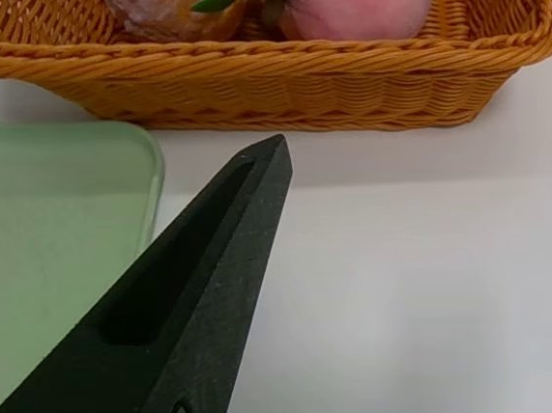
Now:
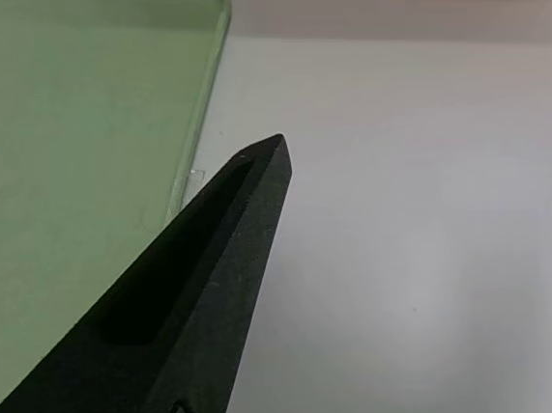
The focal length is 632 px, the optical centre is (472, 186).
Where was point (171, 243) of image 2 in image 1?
on the gripper
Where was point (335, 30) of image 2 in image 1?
hidden
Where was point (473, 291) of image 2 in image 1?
out of view
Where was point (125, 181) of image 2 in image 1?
hidden
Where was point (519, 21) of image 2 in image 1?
[449, 155]
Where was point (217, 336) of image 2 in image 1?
on the gripper
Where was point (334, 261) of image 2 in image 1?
out of view
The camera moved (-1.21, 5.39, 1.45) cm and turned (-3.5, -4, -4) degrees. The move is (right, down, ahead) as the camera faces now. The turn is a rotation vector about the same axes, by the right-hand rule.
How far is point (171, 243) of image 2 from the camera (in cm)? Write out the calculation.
Match in image 1: it moves with the camera, so can't triangulate
Depth ≈ 9.2 cm
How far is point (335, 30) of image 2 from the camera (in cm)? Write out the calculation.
Match in image 1: hidden, so can't triangulate
Depth ≈ 34.7 cm
